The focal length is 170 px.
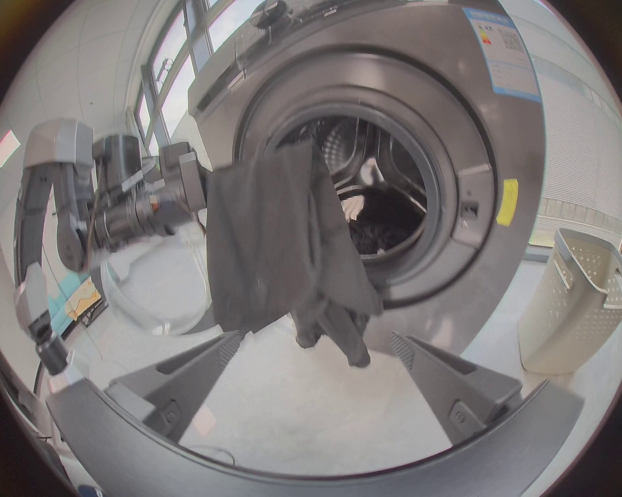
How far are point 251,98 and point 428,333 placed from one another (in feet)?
1.914

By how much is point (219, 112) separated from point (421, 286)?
0.509 meters

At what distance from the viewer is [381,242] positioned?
1.275 ft

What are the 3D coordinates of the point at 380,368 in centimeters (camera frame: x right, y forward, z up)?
(20.1, 40.6, -35.0)

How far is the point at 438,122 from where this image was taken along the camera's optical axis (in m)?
0.129

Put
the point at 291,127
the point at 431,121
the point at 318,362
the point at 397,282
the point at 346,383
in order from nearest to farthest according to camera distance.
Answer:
the point at 431,121 < the point at 291,127 < the point at 397,282 < the point at 346,383 < the point at 318,362

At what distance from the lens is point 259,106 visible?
0.219 m

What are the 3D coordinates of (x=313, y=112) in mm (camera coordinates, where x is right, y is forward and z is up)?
(2, 192, 186)

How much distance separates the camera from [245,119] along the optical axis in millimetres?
244

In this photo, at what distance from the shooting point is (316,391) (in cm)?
39.7

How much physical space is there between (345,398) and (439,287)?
386 mm

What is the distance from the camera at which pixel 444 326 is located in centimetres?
27.7

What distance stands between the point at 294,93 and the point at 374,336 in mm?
562

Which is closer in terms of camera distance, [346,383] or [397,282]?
[397,282]

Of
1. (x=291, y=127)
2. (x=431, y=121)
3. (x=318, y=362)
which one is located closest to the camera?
(x=431, y=121)

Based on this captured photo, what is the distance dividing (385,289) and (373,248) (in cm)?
10.9

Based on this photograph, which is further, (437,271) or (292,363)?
(292,363)

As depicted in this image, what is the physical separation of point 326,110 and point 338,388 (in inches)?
24.39

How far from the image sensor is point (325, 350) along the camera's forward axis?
508 millimetres

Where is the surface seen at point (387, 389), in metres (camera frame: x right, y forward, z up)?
(0.205, 0.349, -0.384)

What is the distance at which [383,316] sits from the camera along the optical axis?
0.358m

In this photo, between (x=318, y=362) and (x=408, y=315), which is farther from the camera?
(x=318, y=362)

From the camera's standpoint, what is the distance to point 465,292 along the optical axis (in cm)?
21.5
